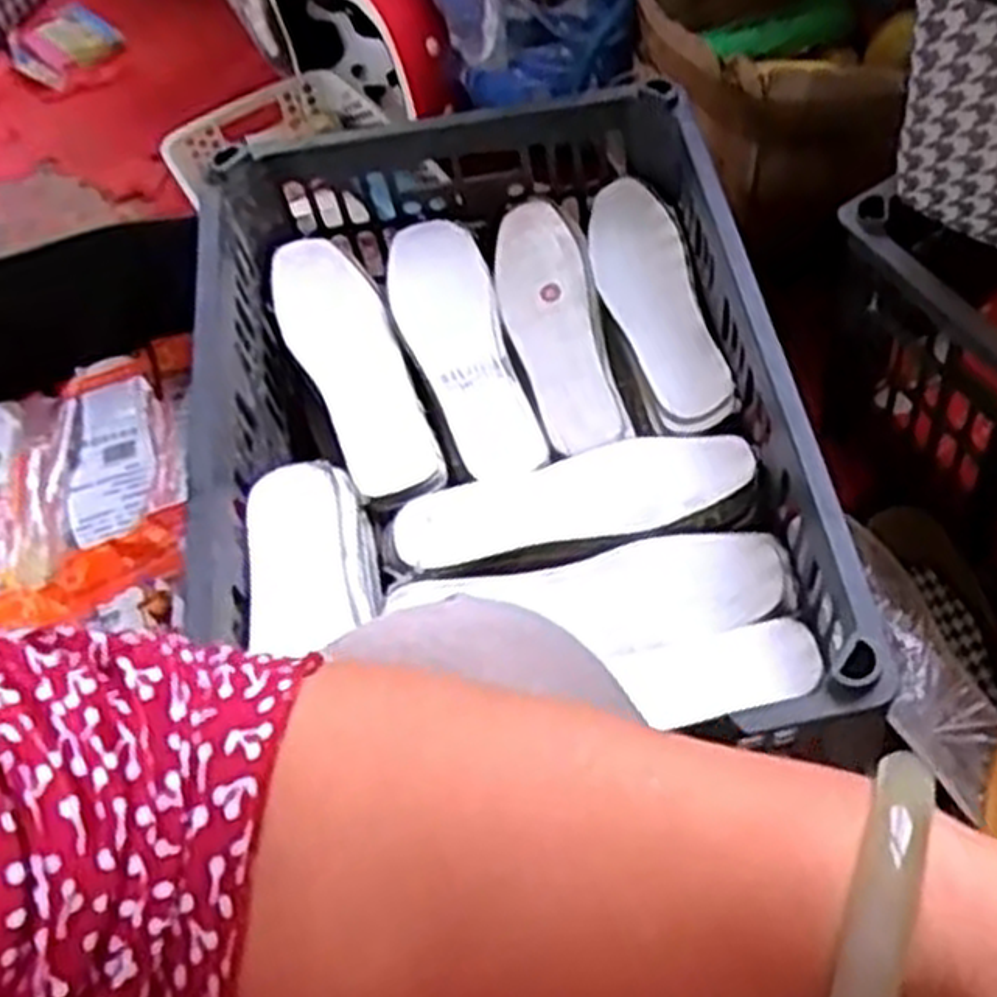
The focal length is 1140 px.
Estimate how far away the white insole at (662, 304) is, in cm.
80.5
